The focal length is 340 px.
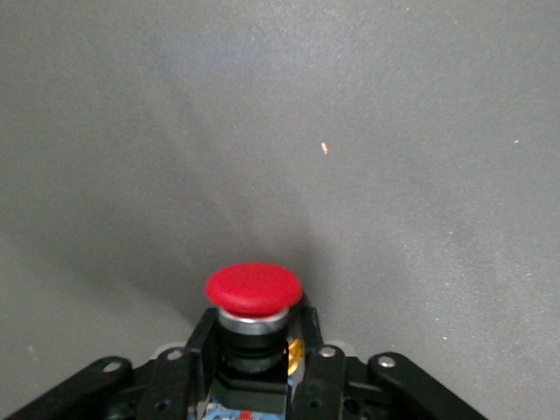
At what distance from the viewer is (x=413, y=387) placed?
97 millimetres

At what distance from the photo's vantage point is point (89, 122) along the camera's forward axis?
0.506ft

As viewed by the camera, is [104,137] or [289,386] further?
[104,137]

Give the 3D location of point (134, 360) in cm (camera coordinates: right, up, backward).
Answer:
(-7.6, -7.5, -17.1)

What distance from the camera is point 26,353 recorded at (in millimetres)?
176

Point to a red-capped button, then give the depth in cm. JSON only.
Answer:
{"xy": [253, 288], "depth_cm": 13.2}

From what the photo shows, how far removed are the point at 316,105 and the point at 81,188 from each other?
4.56 inches

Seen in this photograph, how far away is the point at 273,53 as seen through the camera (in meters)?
0.143

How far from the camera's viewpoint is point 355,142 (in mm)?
146

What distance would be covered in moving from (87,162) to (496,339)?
20.6cm

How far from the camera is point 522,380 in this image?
0.511 feet

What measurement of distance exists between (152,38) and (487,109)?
0.478ft

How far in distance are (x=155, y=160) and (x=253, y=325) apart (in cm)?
8.6

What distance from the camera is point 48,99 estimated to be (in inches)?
6.07

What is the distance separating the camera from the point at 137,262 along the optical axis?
0.535ft

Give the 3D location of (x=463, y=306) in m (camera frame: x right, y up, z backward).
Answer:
(0.082, -0.042, -0.153)
